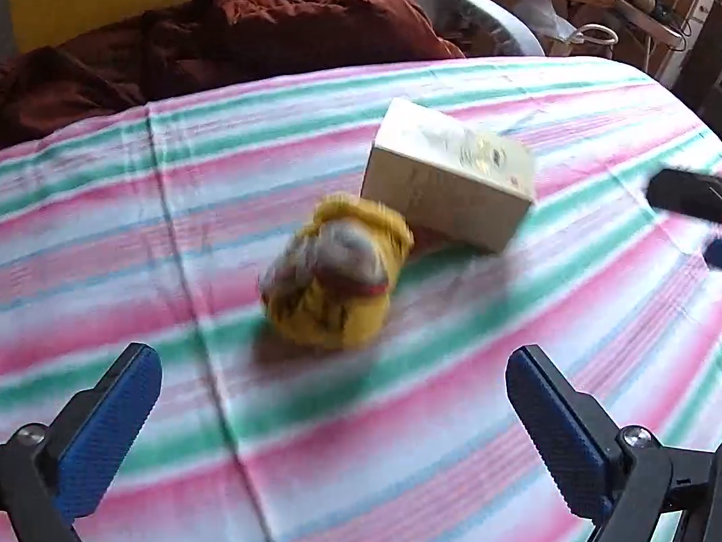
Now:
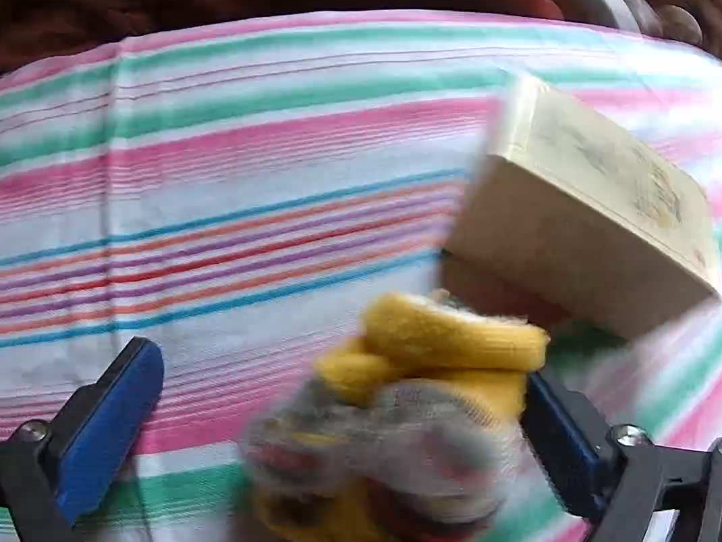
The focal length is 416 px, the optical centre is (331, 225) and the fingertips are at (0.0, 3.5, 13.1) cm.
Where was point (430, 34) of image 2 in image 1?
[352, 84]
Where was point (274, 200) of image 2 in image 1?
[262, 188]
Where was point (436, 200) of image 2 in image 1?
[356, 181]
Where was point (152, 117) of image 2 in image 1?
[182, 150]
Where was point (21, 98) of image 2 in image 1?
[83, 143]
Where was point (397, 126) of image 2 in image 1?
[331, 144]
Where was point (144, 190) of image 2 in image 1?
[185, 191]
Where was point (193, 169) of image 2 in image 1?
[213, 177]
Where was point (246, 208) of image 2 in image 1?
[247, 193]
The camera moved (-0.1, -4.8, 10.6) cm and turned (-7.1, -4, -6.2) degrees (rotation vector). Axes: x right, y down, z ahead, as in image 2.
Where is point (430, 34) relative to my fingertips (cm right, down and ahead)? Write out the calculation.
In image 1: (352, 84)
Lens distortion: too large to triangulate
Depth by eye ≈ 21.5 cm
Right of the camera ≈ 5.6 cm
Down from the camera ≈ -10.9 cm
From the fingertips = (right, down, depth) − fingertips = (5.6, -10.9, 21.5) − (0.0, 3.5, 13.1) = (5.6, -14.4, 8.4) cm
Between the fingers? no
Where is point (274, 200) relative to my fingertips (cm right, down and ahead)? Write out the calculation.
In image 1: (262, 188)
Lens distortion: small
With the camera's turn undone = (262, 188) rotated by (7.1, 4, 6.2) degrees = (298, 130)
Shift in y = 130 − 200 = -70 px
Pixels from centre = 130 − 225 = -95 px
Depth = (focal length × move down − pixels from centre × move ahead) / shift = (416 × (-4.8) − (-95) × 10.6) / (-70) = (-1996.8 − (-1007)) / (-70) = -989.8 / (-70) = 14.1 cm
Right of the camera = (x − centre x) × depth / focal length = (274 − 331) × 14.1 / 416 = -1.9 cm
Down from the camera = (y − centre y) × depth / focal length = (200 − 225) × 14.1 / 416 = -0.8 cm
From the fingertips = (right, down, depth) − fingertips = (-1.9, -0.8, 14.1) − (0.0, 3.5, 13.1) = (-1.9, -4.3, 1.0) cm
Between the fingers? no
